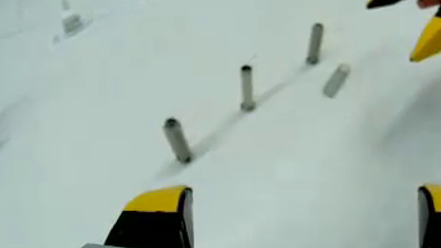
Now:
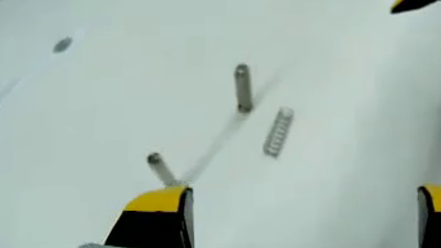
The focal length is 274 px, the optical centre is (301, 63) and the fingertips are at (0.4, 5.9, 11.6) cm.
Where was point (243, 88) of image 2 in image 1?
[317, 40]
